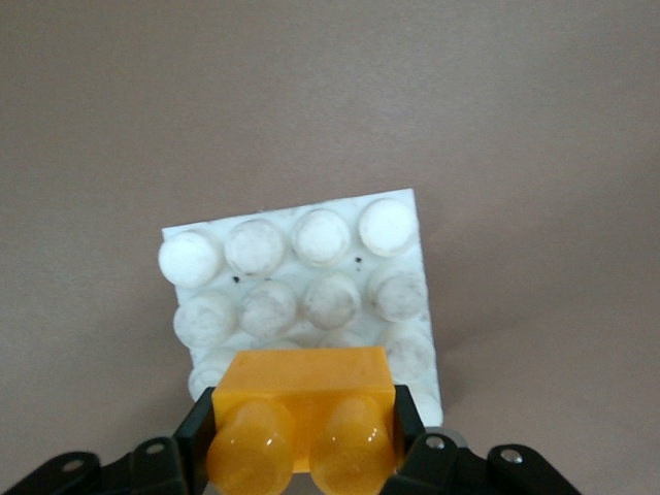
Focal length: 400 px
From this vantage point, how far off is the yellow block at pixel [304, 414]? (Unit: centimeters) 13.6
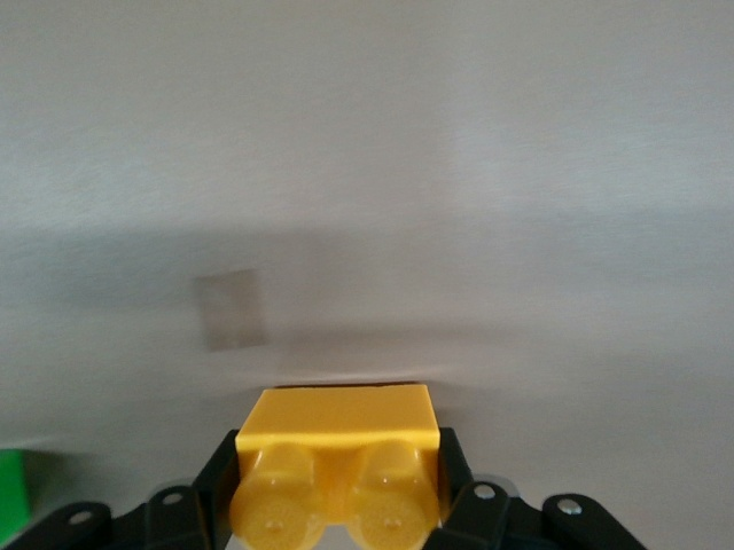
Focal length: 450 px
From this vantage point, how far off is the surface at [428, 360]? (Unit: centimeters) 17.9
